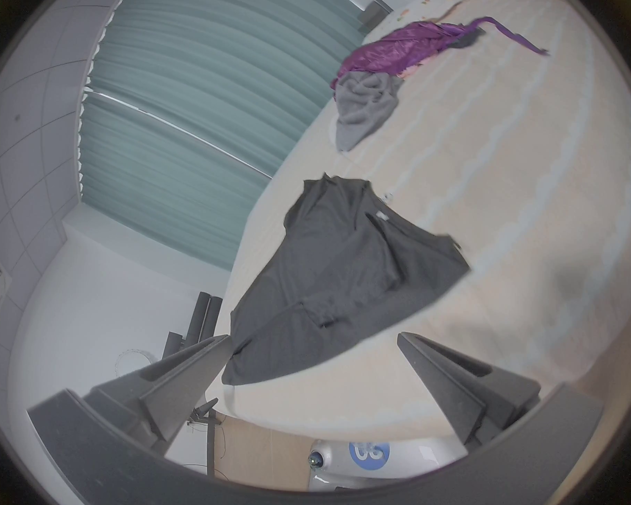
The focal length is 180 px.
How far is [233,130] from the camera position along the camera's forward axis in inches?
51.31

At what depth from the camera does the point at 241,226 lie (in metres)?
2.102

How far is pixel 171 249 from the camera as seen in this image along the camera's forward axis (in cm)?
211.0

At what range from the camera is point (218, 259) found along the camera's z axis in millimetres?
2481

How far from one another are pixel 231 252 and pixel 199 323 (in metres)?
1.057

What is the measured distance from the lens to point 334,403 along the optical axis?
0.159 meters

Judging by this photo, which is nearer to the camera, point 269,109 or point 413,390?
point 413,390

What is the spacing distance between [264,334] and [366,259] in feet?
0.885

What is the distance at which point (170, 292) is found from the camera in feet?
6.154

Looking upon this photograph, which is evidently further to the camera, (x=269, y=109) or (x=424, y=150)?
(x=269, y=109)

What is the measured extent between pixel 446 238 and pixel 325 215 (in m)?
0.233

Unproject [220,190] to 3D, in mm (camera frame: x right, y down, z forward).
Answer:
(-1021, -665, 1718)

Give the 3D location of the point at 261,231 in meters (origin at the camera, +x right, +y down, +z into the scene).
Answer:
(-0.254, -0.096, 0.813)

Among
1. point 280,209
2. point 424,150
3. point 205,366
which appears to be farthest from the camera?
point 280,209

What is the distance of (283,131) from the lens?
136.6 cm

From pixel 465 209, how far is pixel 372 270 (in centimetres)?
11.4

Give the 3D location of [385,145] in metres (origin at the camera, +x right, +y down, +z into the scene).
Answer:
(0.125, -0.188, 0.277)

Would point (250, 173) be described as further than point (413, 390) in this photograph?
Yes

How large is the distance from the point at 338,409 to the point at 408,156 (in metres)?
0.330

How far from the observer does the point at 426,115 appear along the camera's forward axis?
0.705 ft

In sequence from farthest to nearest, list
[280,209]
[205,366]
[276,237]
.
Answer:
[280,209] > [276,237] > [205,366]

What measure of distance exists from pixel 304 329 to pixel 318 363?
0.195 ft

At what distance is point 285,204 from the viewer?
648mm
